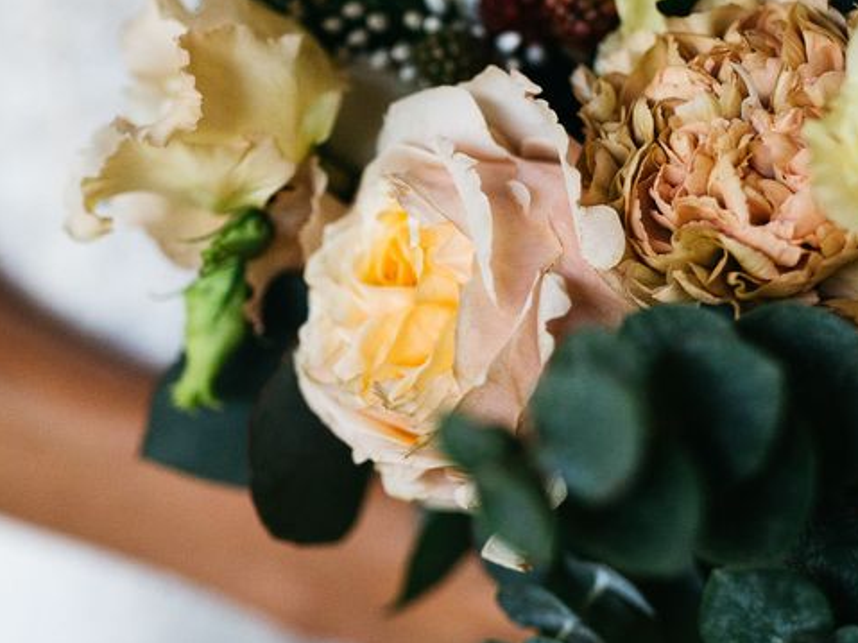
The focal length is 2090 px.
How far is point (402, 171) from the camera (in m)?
0.396
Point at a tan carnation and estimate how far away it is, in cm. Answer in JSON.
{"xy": [722, 147], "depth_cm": 37.0}
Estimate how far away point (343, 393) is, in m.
0.398
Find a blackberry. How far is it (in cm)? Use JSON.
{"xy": [581, 9], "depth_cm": 43.1}
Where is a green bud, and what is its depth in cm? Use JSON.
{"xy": [219, 307], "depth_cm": 44.1}
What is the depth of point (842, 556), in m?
0.376
